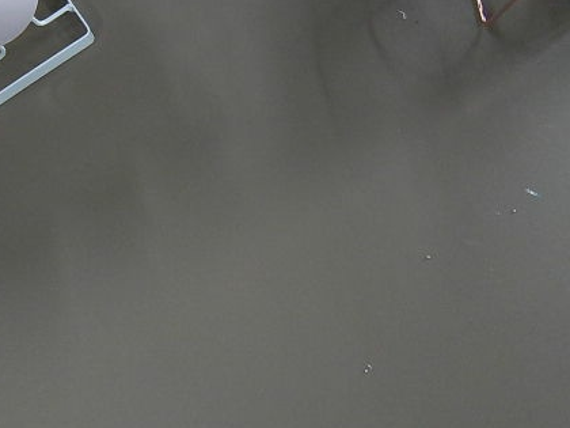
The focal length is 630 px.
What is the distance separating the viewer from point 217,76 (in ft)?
1.443

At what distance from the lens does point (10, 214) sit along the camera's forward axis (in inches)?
16.43

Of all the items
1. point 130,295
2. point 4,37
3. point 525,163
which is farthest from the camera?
point 525,163

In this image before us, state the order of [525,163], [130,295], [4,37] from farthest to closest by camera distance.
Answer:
[525,163], [130,295], [4,37]

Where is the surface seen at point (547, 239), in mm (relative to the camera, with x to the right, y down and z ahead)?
(179, 17, 445)

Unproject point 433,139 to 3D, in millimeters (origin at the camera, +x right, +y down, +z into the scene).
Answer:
(104, -52, 447)

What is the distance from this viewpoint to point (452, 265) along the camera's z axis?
43.8 centimetres

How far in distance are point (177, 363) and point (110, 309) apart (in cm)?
5.6

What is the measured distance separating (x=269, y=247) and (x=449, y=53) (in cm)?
19.0

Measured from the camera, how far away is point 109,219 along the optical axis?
423 millimetres

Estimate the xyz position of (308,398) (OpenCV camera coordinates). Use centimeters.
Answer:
(1.5, 12.0, 42.0)

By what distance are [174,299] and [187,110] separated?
0.426 feet

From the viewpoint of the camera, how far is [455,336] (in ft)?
1.418

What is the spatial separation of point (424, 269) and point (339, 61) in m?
0.156

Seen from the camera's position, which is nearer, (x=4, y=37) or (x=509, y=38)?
(x=4, y=37)

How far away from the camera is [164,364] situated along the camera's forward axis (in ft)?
1.361

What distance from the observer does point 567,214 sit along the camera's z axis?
0.448 m

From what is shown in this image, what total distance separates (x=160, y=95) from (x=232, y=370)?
0.193 m

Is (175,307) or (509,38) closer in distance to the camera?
(175,307)

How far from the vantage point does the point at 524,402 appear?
0.431m

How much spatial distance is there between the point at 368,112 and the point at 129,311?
0.213 metres

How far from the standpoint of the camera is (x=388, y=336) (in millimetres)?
429

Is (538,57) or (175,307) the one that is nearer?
(175,307)
